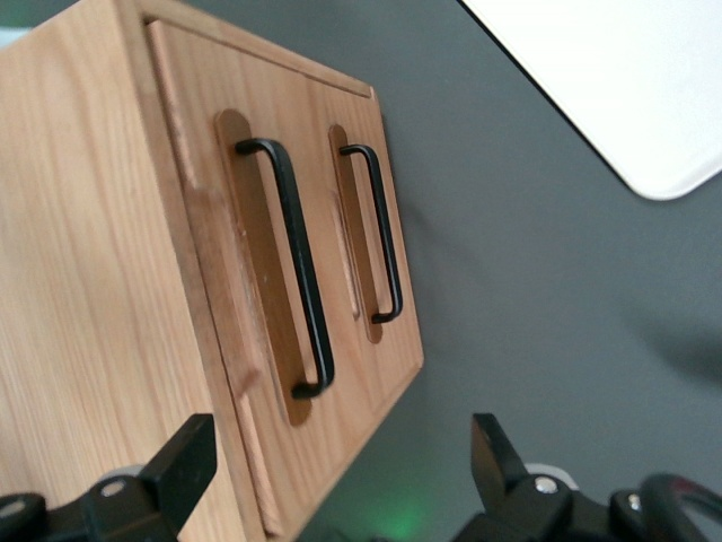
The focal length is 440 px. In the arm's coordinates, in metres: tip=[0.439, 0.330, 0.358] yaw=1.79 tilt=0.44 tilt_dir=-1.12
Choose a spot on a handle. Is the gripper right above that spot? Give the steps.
Handle: at (305, 390)
Spot straight below the gripper: (498, 247)
Error right in the image ~ -0.082 m
Error up in the image ~ -0.055 m
Image right, in the arm's axes = (cos(yaw), sin(yaw)) = (cos(1.79), sin(1.79)) = (-0.217, 0.976)
Image up, in the arm's axes = (-sin(yaw), cos(yaw)) = (-0.976, -0.217)
Move = error right * image right + error up * image up = -0.082 * (-0.217, 0.976) + (-0.055) * (-0.976, -0.217) = (0.071, -0.068) m
Goal = tip + move = (0.439, 0.330) + (0.071, -0.068) = (0.510, 0.262) m
Length of the move = sqrt(0.071**2 + (-0.068)**2) = 0.098 m
Lined up (within 0.02 m)? 0.098 >= 0.02, so no
